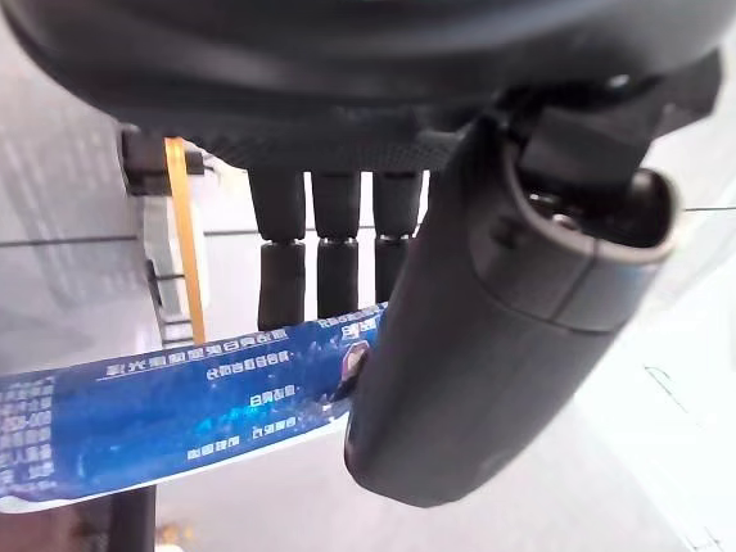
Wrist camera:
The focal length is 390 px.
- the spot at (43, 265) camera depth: 18.6 in
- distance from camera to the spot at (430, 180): 2.5 in
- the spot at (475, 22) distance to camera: 1.6 in
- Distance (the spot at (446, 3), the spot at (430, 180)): 1.1 in
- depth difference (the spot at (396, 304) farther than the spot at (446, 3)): 1.1 in
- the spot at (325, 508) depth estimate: 33.8 in
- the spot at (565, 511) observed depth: 38.0 in
